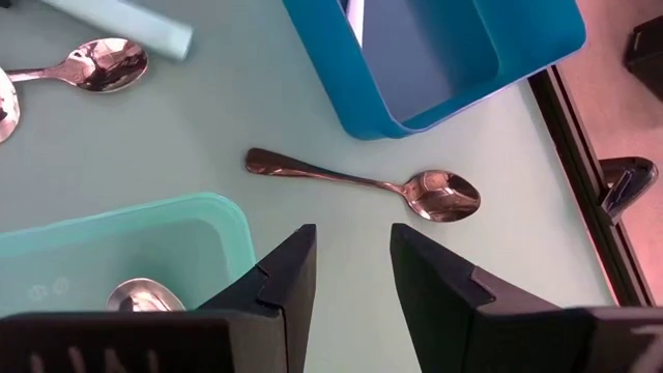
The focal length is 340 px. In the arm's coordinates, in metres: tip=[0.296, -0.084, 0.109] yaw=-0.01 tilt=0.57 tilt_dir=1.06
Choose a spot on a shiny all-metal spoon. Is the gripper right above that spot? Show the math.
Shiny all-metal spoon: at (139, 295)
Where the gripper would land: (294, 237)
Offset right in the picture ~ -0.086 m
Offset up in the picture ~ -0.030 m
Picture right, in the arm's axes = (cos(yaw), sin(yaw)) = (cos(-0.01), sin(-0.01)) = (1.000, -0.010)
Picture up, in the arm's axes = (-sin(yaw), cos(yaw)) = (0.010, 1.000)
Move = offset right * picture right + offset up * picture up = -0.086 * (1.000, -0.010) + (-0.030) * (0.010, 1.000) = (-0.086, -0.029) m
Goal = tip + move = (0.296, -0.084) + (-0.086, -0.029) = (0.210, -0.113) m
Distance to move = sqrt((-0.086)**2 + (-0.029)**2) = 0.091 m
Lined up (within 0.02 m)? 0.091 >= 0.02, so no
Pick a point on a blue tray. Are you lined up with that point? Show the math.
Blue tray: at (450, 50)
Where the gripper would land: (294, 237)
Offset right in the picture ~ 0.128 m
Offset up in the picture ~ 0.152 m
Picture right, in the arm's axes = (cos(yaw), sin(yaw)) = (cos(-0.01), sin(-0.01)) = (1.000, -0.010)
Picture up, in the arm's axes = (-sin(yaw), cos(yaw)) = (0.010, 1.000)
Move = offset right * picture right + offset up * picture up = 0.128 * (1.000, -0.010) + 0.152 * (0.010, 1.000) = (0.130, 0.151) m
Goal = tip + move = (0.296, -0.084) + (0.130, 0.151) = (0.426, 0.067) m
Distance to move = sqrt(0.130**2 + 0.151**2) = 0.199 m
Lined up (within 0.02 m)? 0.199 >= 0.02, so no
